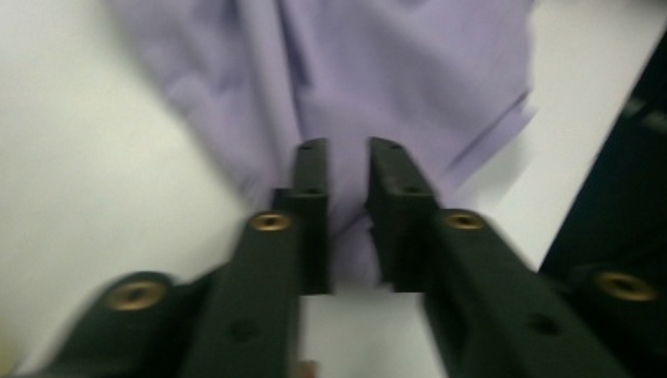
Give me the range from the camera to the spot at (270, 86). 14.7 centimeters
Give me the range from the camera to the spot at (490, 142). 16.3 centimeters
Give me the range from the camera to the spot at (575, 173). 17.0 centimeters
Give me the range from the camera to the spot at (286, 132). 13.9 centimeters
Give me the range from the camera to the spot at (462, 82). 16.8 centimeters
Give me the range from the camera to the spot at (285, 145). 13.6 centimeters
